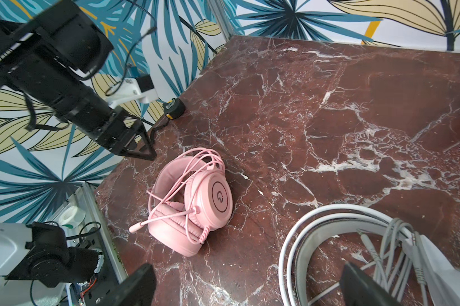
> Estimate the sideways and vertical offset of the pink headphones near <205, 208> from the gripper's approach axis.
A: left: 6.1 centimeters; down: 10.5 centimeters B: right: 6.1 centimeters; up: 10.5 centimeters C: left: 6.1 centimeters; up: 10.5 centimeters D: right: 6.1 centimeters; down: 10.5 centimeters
A
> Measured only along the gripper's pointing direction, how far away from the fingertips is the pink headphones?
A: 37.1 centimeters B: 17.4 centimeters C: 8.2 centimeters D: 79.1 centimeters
B
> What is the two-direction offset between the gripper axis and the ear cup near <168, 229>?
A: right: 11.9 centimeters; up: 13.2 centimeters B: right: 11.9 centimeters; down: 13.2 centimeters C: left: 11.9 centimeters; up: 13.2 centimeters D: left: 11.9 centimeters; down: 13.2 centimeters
D
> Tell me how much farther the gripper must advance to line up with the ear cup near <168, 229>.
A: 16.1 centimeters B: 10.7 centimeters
A
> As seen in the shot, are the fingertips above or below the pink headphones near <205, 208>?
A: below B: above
A
